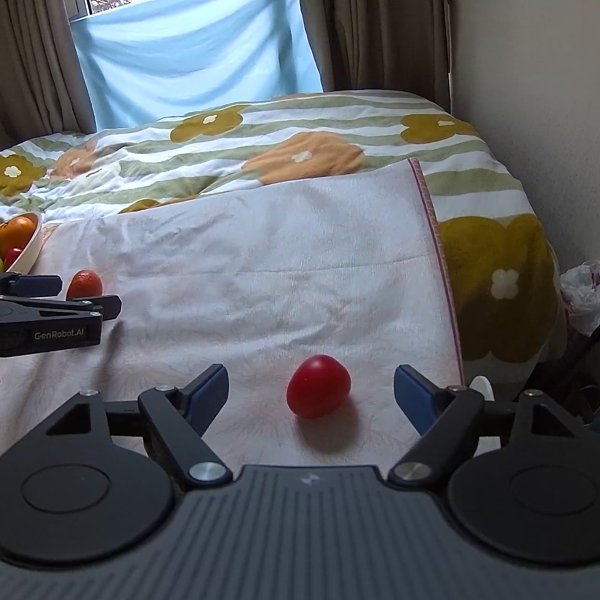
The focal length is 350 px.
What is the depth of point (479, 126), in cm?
101.2
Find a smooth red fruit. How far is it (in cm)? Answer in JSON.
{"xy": [318, 387], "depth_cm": 17.0}
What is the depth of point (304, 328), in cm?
22.4
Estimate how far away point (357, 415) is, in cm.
17.6
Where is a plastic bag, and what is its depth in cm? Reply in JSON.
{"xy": [591, 290], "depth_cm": 51.3}
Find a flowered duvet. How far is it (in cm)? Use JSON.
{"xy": [170, 161], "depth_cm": 89.7}
